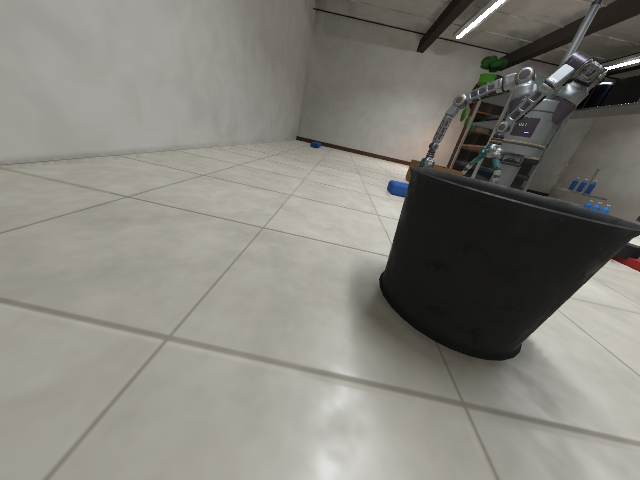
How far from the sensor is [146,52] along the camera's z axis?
159.0 cm

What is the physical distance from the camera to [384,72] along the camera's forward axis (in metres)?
6.587

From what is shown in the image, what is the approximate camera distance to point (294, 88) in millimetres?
5808

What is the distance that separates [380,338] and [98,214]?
102.2 cm

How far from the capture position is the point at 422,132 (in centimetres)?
712.0

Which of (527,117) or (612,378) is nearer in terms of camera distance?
(612,378)

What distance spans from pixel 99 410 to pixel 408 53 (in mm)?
8551

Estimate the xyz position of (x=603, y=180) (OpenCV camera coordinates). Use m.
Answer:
(7.459, -1.565, 6.064)

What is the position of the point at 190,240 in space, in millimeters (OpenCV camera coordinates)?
(-443, 2, 788)

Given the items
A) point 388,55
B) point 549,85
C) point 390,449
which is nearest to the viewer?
point 390,449

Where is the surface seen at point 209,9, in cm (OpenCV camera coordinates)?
(-101.3, -211.3, 211.3)

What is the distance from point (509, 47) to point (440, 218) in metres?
8.599

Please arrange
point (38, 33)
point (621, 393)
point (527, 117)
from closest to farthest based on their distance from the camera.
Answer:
point (621, 393) → point (38, 33) → point (527, 117)

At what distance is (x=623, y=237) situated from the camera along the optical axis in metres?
0.418

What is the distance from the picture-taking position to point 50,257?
583 mm

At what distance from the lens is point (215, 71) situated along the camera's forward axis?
2.413 m

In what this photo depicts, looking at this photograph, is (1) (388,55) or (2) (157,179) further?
(1) (388,55)

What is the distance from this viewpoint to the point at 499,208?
1.445 ft

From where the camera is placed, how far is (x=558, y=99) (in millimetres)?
1755

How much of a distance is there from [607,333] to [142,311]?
1.431 meters

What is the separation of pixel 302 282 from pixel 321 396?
333mm

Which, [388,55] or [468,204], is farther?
[388,55]

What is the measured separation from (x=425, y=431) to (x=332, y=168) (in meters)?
3.049
